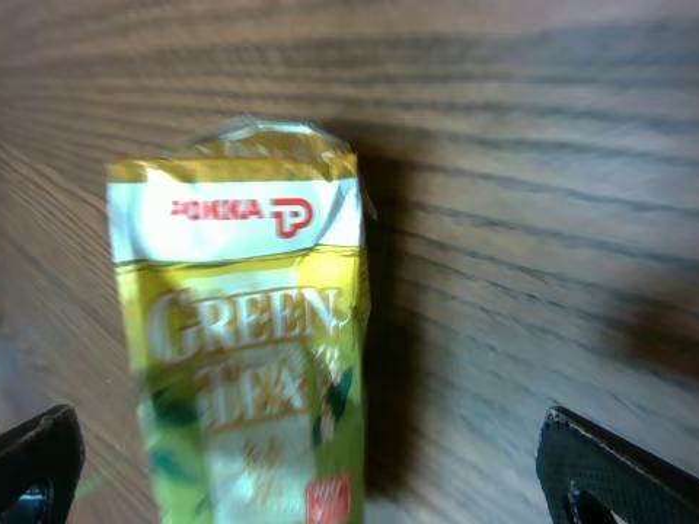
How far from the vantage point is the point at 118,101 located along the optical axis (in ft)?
0.667

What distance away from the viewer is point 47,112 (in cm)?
24.7

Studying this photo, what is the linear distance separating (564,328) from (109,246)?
0.216 m

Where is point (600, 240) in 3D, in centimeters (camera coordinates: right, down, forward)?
(5.5, -0.5, 10.8)

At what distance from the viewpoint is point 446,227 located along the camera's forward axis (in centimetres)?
12.8

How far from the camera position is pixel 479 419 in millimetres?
135

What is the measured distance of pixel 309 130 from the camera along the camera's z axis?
11.1cm

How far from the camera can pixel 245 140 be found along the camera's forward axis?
0.345 feet

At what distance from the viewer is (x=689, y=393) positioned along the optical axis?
105mm

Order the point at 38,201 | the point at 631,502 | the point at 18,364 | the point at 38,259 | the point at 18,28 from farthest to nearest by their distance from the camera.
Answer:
the point at 18,364 → the point at 38,259 → the point at 38,201 → the point at 18,28 → the point at 631,502

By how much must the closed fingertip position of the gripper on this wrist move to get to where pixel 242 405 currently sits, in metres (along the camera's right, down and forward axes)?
(-0.016, -0.001, 0.014)

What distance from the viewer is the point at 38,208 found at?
283mm

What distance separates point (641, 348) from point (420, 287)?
5.3cm

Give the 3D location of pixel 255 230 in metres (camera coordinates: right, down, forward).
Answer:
(-0.020, -0.007, 0.100)

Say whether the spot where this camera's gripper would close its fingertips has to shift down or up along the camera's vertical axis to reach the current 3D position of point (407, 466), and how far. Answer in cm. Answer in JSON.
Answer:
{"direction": "down", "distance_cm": 3.2}

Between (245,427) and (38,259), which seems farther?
(38,259)

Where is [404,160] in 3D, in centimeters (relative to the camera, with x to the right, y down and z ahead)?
(1.5, -2.8, 13.0)

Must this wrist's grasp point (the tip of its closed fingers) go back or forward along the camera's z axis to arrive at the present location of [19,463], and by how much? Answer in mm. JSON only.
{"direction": "back", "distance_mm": 24}

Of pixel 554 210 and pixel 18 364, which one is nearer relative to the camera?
pixel 554 210

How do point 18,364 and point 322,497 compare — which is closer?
point 322,497

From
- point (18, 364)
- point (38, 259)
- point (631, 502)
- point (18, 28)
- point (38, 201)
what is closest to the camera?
point (631, 502)

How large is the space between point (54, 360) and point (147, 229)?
30.1 cm

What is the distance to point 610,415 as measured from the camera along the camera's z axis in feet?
0.377

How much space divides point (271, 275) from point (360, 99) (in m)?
0.061

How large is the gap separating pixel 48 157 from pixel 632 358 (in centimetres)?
29.1

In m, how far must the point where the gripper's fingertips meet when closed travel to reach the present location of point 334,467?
0.032

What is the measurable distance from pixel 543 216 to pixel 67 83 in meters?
0.233
